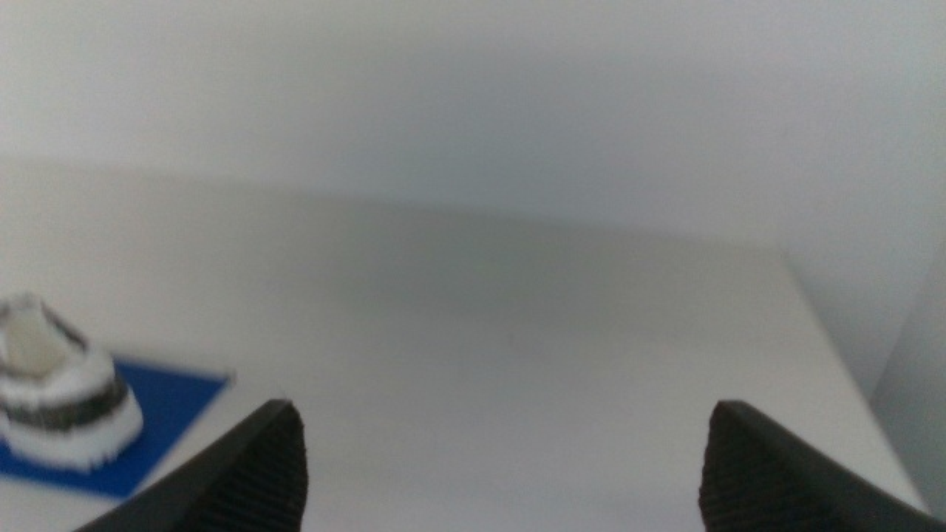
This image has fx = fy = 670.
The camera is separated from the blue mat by 387 millimetres.
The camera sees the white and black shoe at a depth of 325 millimetres.
